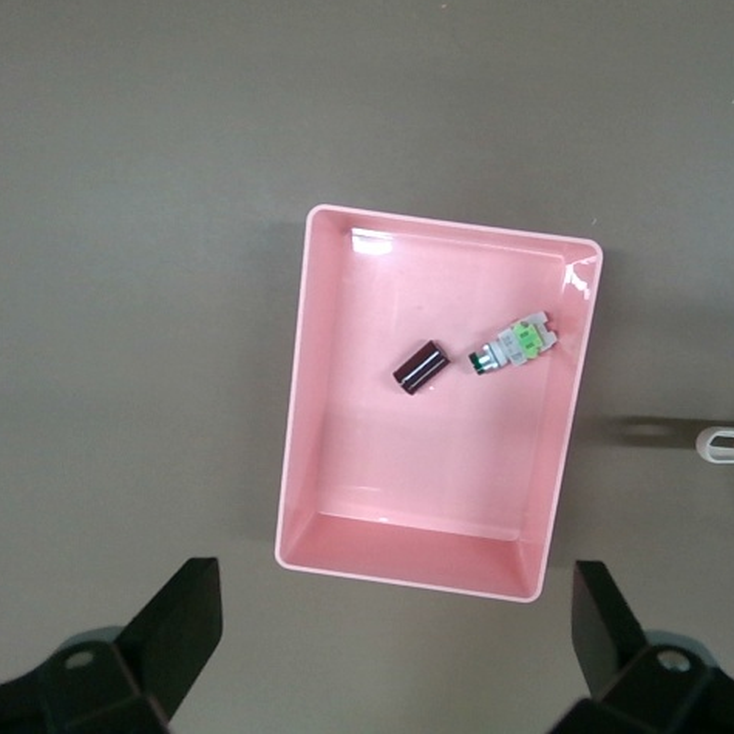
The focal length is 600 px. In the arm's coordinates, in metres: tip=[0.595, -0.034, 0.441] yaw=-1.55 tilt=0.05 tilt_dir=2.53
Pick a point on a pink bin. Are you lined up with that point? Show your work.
Pink bin: pixel (294, 394)
Where the gripper would land: (438, 373)
Error right in the image ~ -0.120 m
Error up in the image ~ -0.003 m
Image right, in the arm's axes = (cos(yaw), sin(yaw)) = (cos(-1.55), sin(-1.55)) = (0.021, -1.000)
Image up, in the arm's axes = (-sin(yaw), cos(yaw)) = (1.000, 0.021)
Move = error right * image right + error up * image up = -0.120 * (0.021, -1.000) + (-0.003) * (1.000, 0.021) = (-0.006, 0.120) m
New position = tip + move = (0.595, -0.034) + (-0.006, 0.120) = (0.589, 0.086) m
Distance to move = sqrt((-0.006)**2 + 0.120**2) = 0.120 m
Lined up (within 0.02 m)? 0.120 >= 0.02, so no
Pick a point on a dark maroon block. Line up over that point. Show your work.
Dark maroon block: pixel (422, 368)
Where the gripper would land: (438, 373)
Error right in the image ~ -0.015 m
Error up in the image ~ 0.009 m
Image right, in the arm's axes = (cos(yaw), sin(yaw)) = (cos(-1.55), sin(-1.55)) = (0.021, -1.000)
Image up, in the arm's axes = (-sin(yaw), cos(yaw)) = (1.000, 0.021)
Move = error right * image right + error up * image up = -0.015 * (0.021, -1.000) + 0.009 * (1.000, 0.021) = (0.009, 0.015) m
New position = tip + move = (0.595, -0.034) + (0.009, 0.015) = (0.604, -0.019) m
Distance to move = sqrt(0.009**2 + 0.015**2) = 0.017 m
Lined up to begin with (within 0.02 m)? 0.017 < 0.02, so yes
